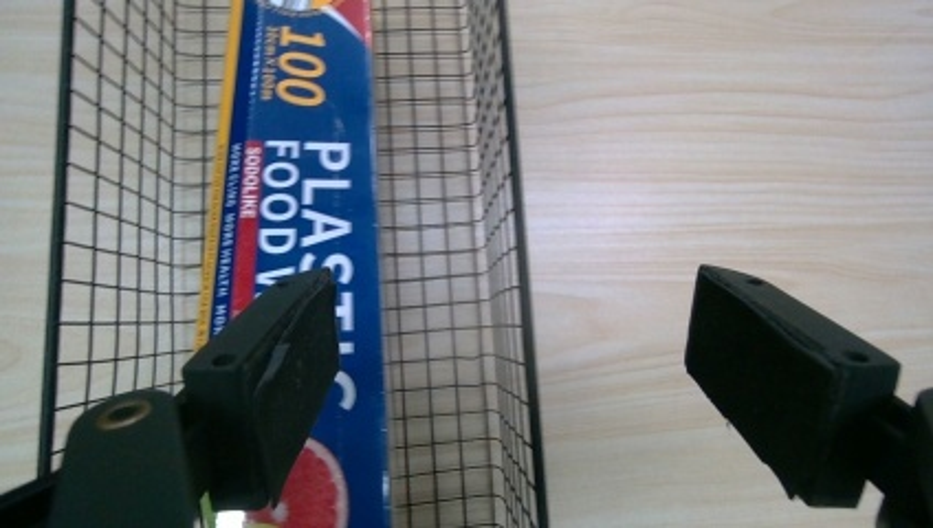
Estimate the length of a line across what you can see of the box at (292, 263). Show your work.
Real size: about 4.8 cm
Opposite edges: (204, 267), (378, 260)
Apparent size = sqrt((378 - 204)^2 + (267 - 260)^2) = 174 px
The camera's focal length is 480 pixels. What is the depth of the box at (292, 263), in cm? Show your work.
Depth = focal length * real size / apparent size = 480 * 4.8 / 174 = 13.2 cm
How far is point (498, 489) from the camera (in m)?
0.227
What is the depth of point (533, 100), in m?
0.254
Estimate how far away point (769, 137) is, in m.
0.268
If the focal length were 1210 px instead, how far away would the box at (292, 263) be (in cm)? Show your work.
Depth = focal length * real size / apparent size = 1210 * 4.8 / 174 = 33.4 cm
